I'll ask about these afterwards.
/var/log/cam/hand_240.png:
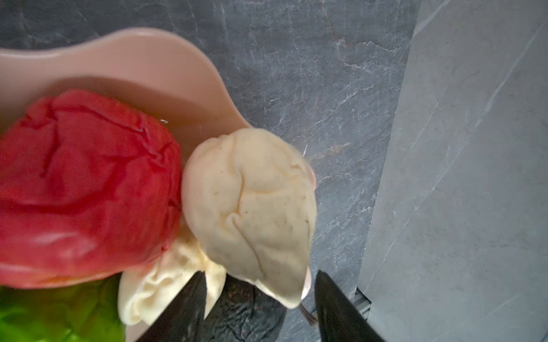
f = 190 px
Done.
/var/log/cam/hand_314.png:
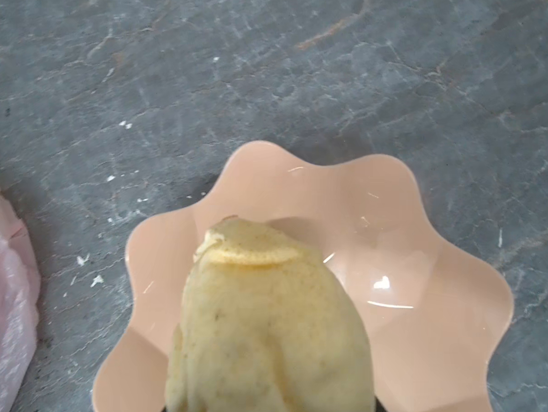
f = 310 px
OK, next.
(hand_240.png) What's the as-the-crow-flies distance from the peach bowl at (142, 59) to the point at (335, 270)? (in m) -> That's roughly 0.343 meters.
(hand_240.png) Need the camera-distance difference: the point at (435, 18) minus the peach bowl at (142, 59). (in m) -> The point at (435, 18) is farther by 0.188 meters.
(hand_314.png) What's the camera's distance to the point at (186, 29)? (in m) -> Roughly 0.336 meters.
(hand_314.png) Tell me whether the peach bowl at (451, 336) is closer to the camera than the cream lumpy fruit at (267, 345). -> no
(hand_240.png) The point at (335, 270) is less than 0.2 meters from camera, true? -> no
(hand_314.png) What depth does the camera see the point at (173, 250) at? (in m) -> Looks like 0.218 meters.
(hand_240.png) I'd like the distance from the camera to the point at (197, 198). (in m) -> It's 0.077 meters away.
